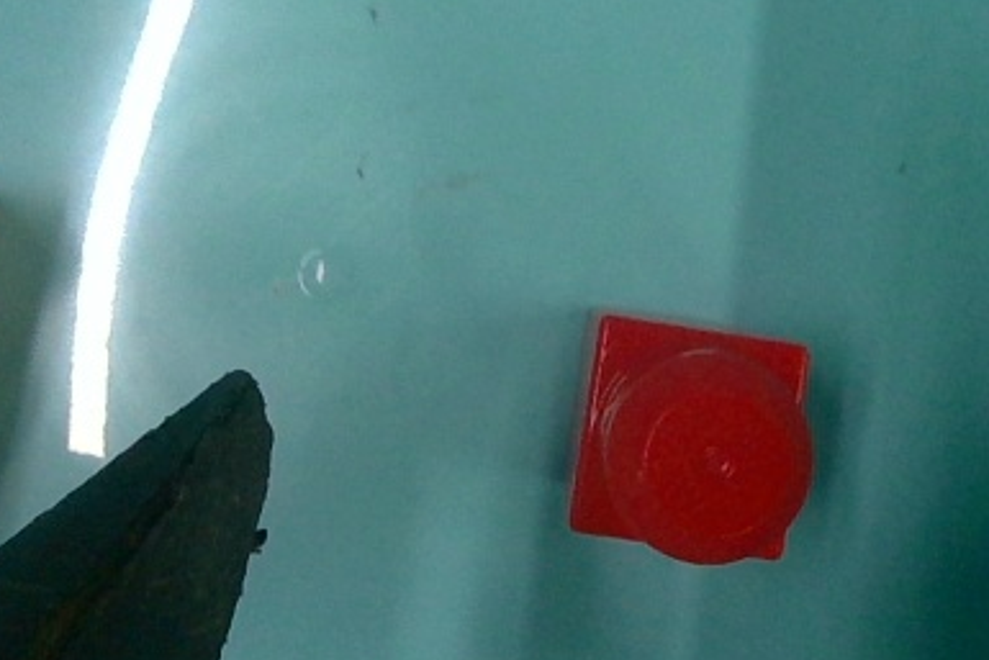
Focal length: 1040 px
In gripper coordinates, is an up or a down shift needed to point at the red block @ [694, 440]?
Down.
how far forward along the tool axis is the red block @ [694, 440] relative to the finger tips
2.2 centimetres forward.
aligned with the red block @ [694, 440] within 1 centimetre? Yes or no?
no
